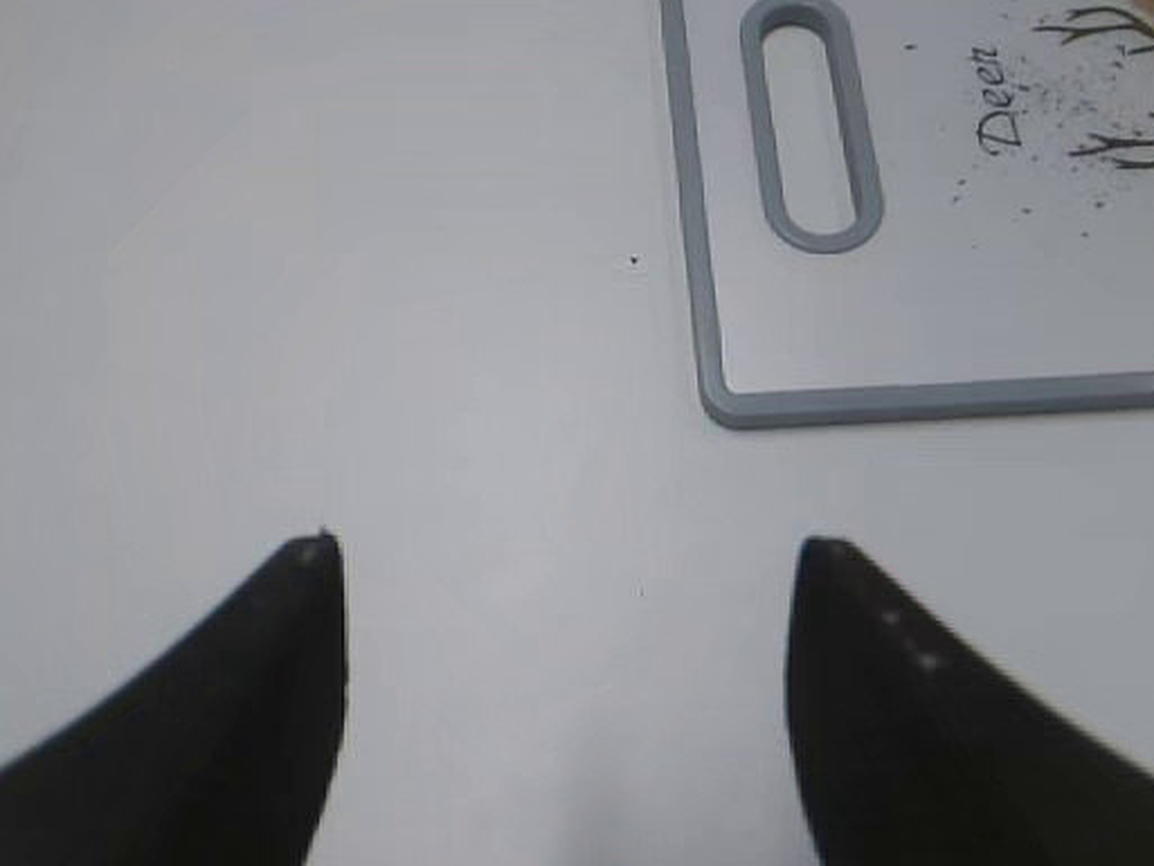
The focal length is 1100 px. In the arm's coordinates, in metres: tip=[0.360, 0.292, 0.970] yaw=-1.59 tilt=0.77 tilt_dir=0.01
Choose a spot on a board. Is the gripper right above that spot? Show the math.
Board: pixel (687, 160)
Going straight down, the gripper lands at: (575, 741)
Offset right in the picture ≈ 0.041 m
Offset up in the picture ≈ 0.196 m
Picture right, in the arm's axes = (cos(yaw), sin(yaw)) = (cos(-1.59), sin(-1.59)) = (-0.019, -1.000)
Picture up, in the arm's axes = (-sin(yaw), cos(yaw)) = (1.000, -0.019)
Move = offset right × picture right + offset up × picture up = 0.041 × (-0.019, -1.000) + 0.196 × (1.000, -0.019) = (0.195, -0.045) m
New position = tip + move = (0.360, 0.292) + (0.195, -0.045) = (0.555, 0.247) m
Length of the move = √(0.195² + (-0.045)²) = 0.200 m
Lined up (within 0.02 m)? 0.200 ≥ 0.02, so no
